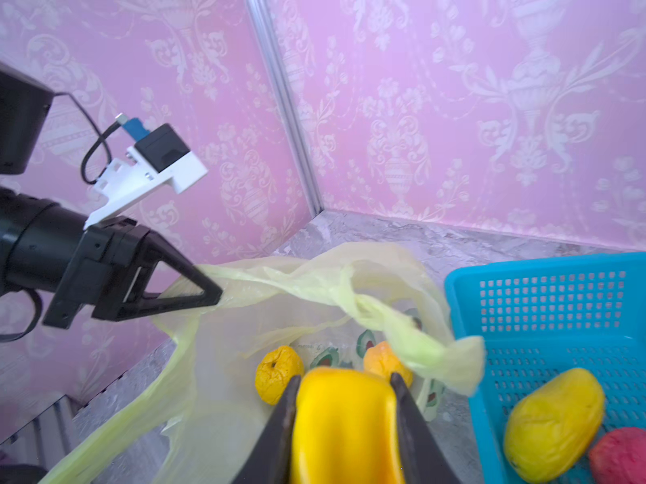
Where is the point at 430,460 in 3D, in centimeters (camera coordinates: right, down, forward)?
(2.4, 4.5, 6.0)

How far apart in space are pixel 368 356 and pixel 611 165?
0.494 metres

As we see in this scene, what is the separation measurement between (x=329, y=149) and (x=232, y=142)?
26.7cm

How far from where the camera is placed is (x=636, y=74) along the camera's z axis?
13.74 inches

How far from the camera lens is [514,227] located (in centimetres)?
56.4

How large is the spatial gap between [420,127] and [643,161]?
0.370 meters

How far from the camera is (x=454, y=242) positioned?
1.927 ft

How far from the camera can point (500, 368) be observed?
1.155 feet

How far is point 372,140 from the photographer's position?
27.23 inches

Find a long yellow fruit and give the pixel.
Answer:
(344, 423)

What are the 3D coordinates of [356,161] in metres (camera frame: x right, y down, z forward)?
(0.098, -0.214, 0.761)

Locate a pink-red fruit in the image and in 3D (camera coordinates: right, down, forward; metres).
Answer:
(640, 456), at (0.263, 0.167, 0.210)

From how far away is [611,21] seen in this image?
1.122ft

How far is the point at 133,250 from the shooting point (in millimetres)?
206

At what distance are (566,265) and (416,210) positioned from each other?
404 mm

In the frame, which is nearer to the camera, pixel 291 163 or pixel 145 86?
pixel 145 86

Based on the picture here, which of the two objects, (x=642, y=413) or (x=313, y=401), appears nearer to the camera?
(x=313, y=401)

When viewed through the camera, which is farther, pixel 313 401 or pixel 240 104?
pixel 240 104

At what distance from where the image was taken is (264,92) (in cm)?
75.9

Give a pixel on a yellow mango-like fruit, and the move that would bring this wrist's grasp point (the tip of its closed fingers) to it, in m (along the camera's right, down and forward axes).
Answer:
[552,423], offset (0.216, 0.117, 0.156)
